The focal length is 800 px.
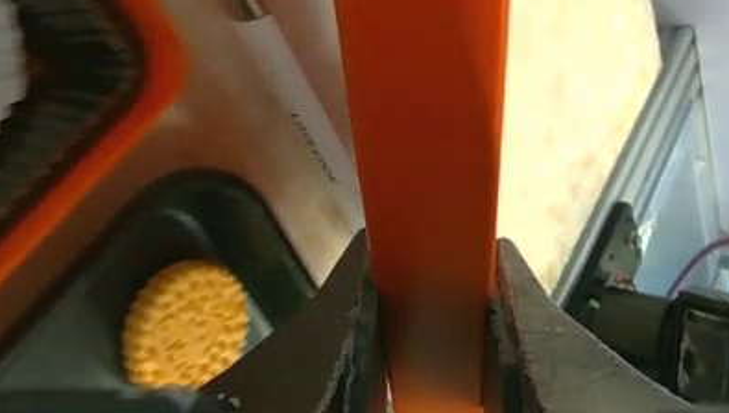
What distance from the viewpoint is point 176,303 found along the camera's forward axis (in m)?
0.273

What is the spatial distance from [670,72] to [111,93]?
595 millimetres

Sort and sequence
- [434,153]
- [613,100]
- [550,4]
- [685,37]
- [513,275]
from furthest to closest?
1. [685,37]
2. [613,100]
3. [550,4]
4. [513,275]
5. [434,153]

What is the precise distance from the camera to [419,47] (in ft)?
0.263

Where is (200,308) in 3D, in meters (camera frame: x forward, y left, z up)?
(0.282, 0.055, -0.034)

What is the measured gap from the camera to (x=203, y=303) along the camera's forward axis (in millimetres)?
283

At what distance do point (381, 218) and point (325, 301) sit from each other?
16 millimetres

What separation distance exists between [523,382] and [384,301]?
0.033 metres

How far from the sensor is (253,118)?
0.303 m

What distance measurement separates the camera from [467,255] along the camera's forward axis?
106mm

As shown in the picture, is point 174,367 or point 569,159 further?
point 569,159

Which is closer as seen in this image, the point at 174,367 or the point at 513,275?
the point at 513,275

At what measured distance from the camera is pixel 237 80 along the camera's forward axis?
29.4cm

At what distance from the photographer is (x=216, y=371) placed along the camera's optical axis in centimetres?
29.2

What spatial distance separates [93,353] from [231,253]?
0.058 meters

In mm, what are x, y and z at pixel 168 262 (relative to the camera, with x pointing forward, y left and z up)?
(281, 66, -19)

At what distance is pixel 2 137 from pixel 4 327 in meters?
0.060

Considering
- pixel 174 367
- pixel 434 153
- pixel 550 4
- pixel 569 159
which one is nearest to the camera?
pixel 434 153

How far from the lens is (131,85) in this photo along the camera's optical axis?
0.204m

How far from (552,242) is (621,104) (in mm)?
143

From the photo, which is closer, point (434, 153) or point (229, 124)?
point (434, 153)

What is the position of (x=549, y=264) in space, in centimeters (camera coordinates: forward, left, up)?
(53.4, -12.5, -3.9)

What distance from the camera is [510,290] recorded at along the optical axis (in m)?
0.112
